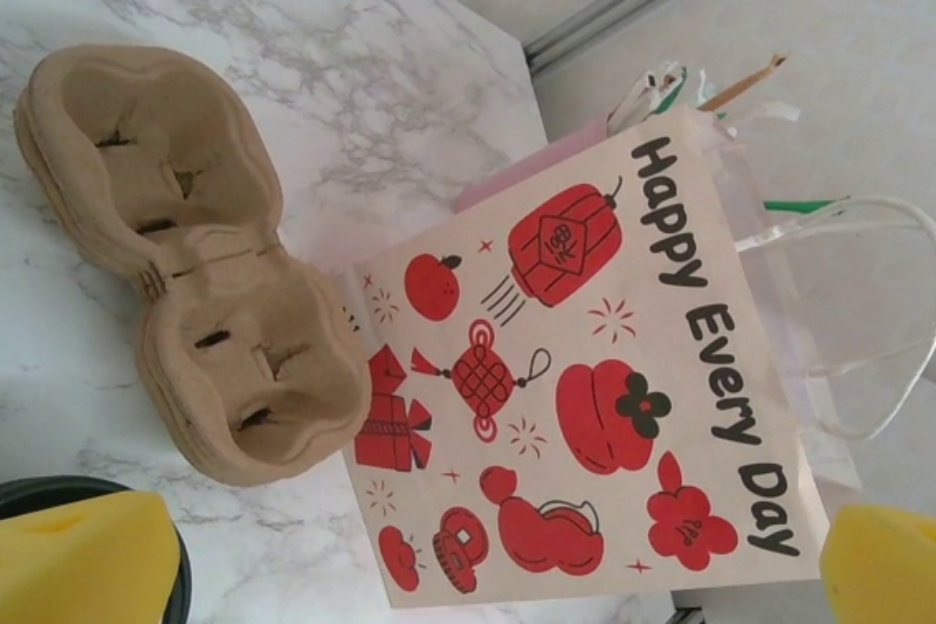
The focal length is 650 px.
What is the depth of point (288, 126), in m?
0.456
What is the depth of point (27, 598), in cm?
6.7
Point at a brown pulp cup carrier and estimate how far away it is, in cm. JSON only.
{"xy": [141, 146], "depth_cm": 33.3}
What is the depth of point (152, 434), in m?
0.321
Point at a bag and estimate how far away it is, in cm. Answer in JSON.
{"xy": [592, 441], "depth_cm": 31.4}
